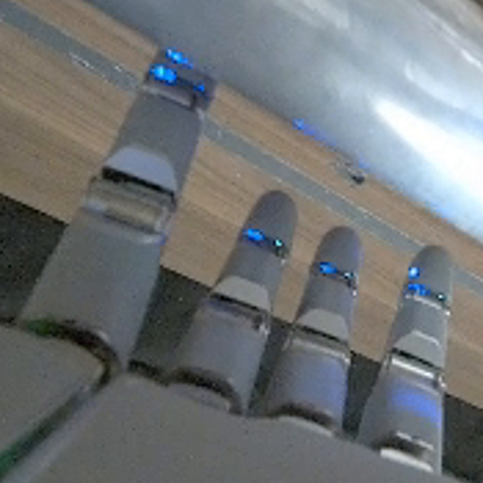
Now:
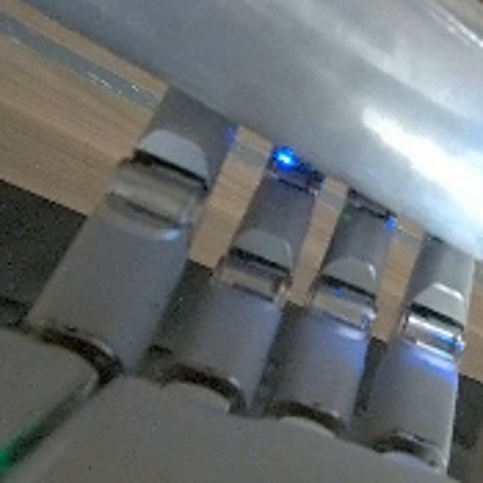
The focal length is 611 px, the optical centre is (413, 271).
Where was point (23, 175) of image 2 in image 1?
out of view
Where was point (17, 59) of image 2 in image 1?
out of view
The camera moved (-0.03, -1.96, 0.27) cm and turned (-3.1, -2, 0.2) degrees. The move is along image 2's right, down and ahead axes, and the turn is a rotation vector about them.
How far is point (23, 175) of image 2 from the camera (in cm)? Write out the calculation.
Match in image 1: out of view, so can't triangulate
Depth ≈ 38.7 cm
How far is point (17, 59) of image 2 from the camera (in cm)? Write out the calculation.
Match in image 1: out of view, so can't triangulate
Depth ≈ 23.3 cm
